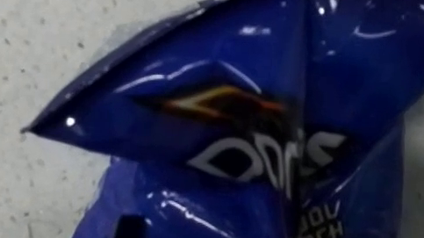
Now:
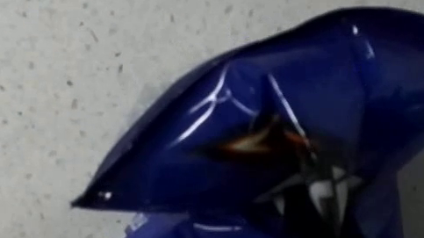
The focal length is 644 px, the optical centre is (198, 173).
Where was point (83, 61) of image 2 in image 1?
[98, 24]
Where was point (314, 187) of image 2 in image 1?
moved
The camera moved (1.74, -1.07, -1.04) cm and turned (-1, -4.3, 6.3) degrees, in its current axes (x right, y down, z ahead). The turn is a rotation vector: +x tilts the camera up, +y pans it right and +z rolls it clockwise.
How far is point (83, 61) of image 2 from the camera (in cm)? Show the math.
In image 1: (98, 24)
Lens distortion: small
Corrected for the turn = (98, 24) rotated by (1, 4.3, -6.3) degrees = (130, 23)
Shift in x = 130 - 83 = 47 px
Pixels from centre = 130 - 198 = -68 px
Depth = (focal length × move right - pixels from centre × move ahead) / shift = (644 × 1.74 - (-68) × (-1.04)) / 47 = (1120.56 - 70.72) / 47 = 1049.84 / 47 = 22.3 cm
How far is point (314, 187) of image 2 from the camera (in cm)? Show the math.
In image 1: it moved, so can't triangulate
Estimated depth ≈ 14.6 cm
